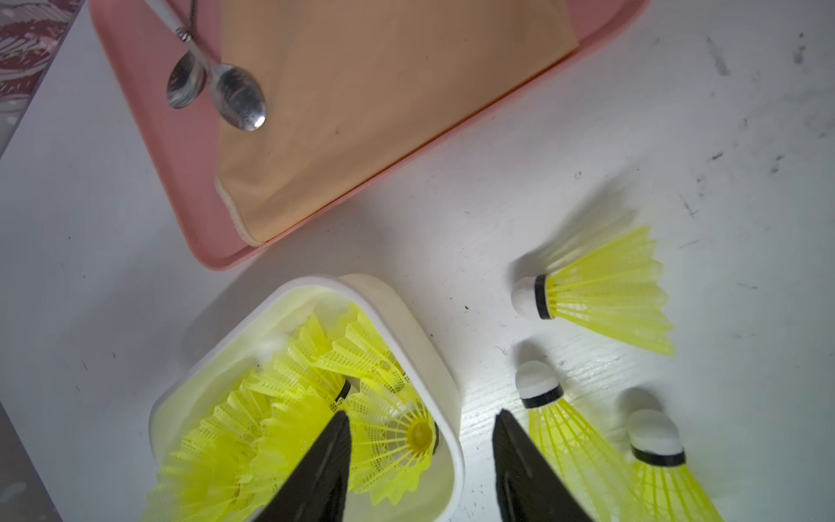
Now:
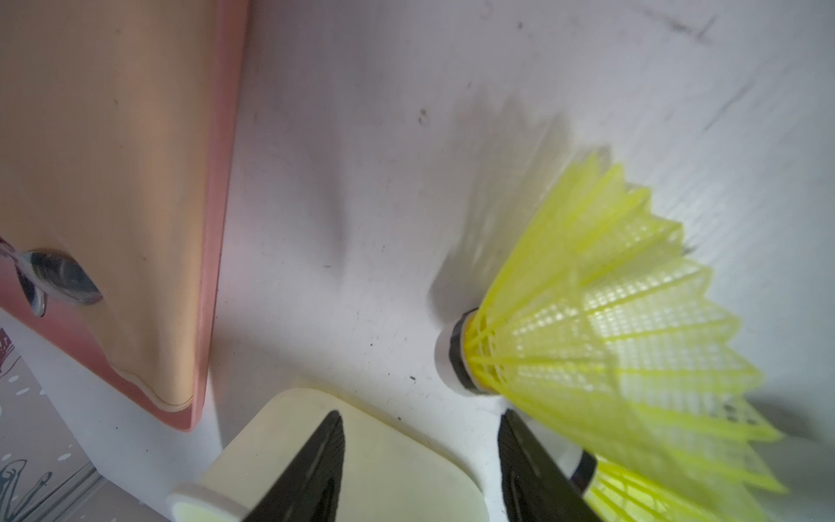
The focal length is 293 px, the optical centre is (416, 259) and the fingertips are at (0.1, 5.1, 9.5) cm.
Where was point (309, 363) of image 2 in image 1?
[394, 265]
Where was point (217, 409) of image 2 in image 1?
[255, 262]
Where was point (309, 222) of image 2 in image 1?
[478, 183]
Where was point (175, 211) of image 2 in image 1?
[404, 125]
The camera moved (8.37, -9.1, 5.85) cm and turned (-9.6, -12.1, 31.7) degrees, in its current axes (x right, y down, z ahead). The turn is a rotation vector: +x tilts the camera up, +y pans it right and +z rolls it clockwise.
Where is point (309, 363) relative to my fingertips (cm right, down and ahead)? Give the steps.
Same point in image 1: (394, 265)
Lens distortion: small
Corrected for the turn = (394, 265) rotated by (9.6, 12.1, -31.7) degrees = (446, 212)
Disparity in y = 212 - 363 = -151 px
Pixels from centre = 212 - 259 = -47 px
Depth = (focal length × move down - pixels from centre × move ahead) / disparity = (293 × (-9.1) - (-47) × 5.85) / (-151) = (-2666.3 - (-274.95)) / (-151) = -2391.35 / (-151) = 15.8 cm
Right of the camera ≈ -5.8 cm
Down from the camera ≈ 5.3 cm
Offset = (right, down, depth) - fingertips = (-5.8, 5.3, 15.8) - (0.1, 5.1, 9.5) = (-5.9, 0.2, 6.3) cm
Between the fingers? no
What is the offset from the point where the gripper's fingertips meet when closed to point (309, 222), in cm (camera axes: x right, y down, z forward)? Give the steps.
Same point in image 1: (478, 183)
Lens distortion: small
Corrected for the turn = (478, 183) rotated by (9.6, 12.1, -31.7) degrees = (479, 82)
Disparity in x = 479 - 309 = 170 px
Pixels from centre = 479 - 416 = 63 px
Depth = (focal length × move right - pixels from centre × move ahead) / disparity = (293 × 8.37 - 63 × 5.85) / 170 = (2452.41 - 368.55) / 170 = 2083.86 / 170 = 12.3 cm
Right of the camera ≈ -4.4 cm
Down from the camera ≈ -1.4 cm
Offset = (right, down, depth) - fingertips = (-4.4, -1.4, 12.3) - (0.1, 5.1, 9.5) = (-4.5, -6.5, 2.8) cm
Between the fingers? no
